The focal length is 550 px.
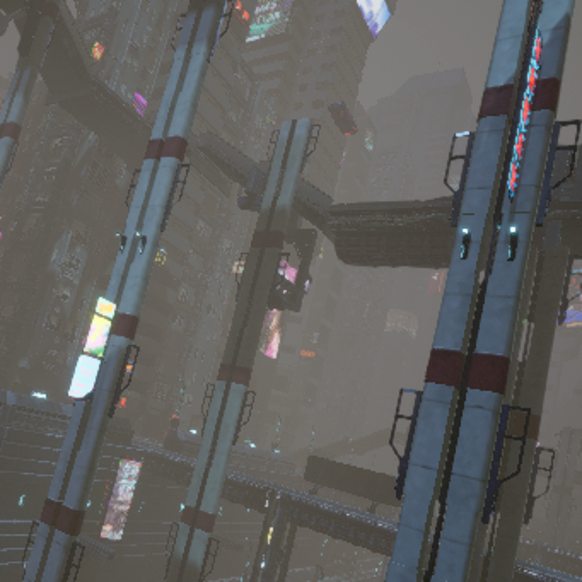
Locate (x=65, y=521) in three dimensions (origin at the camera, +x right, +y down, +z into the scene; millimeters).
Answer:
(-9832, 10076, 21742)

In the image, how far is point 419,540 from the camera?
52.0 feet

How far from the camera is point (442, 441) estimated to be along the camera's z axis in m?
16.6

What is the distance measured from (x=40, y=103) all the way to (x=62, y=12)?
20.4m

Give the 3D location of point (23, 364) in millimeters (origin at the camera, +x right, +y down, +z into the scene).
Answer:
(-23932, 6555, 45394)

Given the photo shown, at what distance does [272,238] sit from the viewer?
117ft

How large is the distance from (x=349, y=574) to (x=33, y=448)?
180 feet

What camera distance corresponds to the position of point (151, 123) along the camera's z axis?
48087 mm

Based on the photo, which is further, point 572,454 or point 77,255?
point 572,454

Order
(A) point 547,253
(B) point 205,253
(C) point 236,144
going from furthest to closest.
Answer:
(C) point 236,144 > (B) point 205,253 > (A) point 547,253

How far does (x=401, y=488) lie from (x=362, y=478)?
25300mm

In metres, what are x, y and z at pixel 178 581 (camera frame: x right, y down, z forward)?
(-6.64, 17.18, 29.92)

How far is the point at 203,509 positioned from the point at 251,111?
2154 inches

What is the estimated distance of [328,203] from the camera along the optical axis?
36578 millimetres

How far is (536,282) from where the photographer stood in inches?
1105

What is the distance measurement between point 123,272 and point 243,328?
10.6 meters

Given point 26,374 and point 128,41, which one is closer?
point 26,374

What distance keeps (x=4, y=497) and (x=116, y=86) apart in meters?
39.3

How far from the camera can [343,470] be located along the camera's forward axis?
41.5 m

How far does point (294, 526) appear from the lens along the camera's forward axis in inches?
1514

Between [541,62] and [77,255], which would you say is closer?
[541,62]

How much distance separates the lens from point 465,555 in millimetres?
15233

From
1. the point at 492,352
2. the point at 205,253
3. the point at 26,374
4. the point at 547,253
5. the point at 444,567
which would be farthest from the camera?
the point at 205,253
